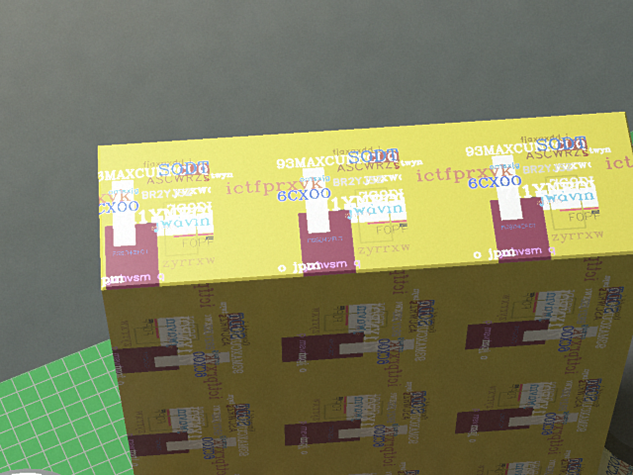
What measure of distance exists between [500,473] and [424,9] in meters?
0.501

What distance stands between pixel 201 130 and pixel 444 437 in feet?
1.659

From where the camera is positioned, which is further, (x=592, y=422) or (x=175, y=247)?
(x=592, y=422)

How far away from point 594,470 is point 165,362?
0.633 ft

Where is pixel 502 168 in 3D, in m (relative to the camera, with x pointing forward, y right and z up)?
(0.672, 0.062, 0.023)

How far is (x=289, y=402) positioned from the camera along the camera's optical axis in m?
0.721

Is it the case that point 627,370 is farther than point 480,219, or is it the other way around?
point 627,370

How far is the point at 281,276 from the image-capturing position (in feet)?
2.133

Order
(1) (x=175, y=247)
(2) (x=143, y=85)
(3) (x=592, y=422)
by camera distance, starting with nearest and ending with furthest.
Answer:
(1) (x=175, y=247), (3) (x=592, y=422), (2) (x=143, y=85)

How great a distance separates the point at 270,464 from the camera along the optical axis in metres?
0.762

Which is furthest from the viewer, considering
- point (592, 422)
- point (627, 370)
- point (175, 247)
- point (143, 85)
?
point (143, 85)

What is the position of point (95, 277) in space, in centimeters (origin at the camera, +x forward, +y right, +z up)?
(130.4, -14.2, -2.6)

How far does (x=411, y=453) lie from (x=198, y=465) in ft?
0.264

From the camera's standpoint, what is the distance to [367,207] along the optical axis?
66.4cm

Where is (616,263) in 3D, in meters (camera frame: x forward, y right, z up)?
(0.659, 0.098, -0.009)

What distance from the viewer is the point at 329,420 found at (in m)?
0.735

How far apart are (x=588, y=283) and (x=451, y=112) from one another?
675 mm

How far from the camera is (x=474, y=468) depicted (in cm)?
77.8

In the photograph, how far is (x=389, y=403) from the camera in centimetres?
72.8

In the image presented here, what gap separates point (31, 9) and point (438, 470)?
41.1cm

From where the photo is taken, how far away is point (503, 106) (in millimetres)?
1359

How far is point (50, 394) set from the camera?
948 mm
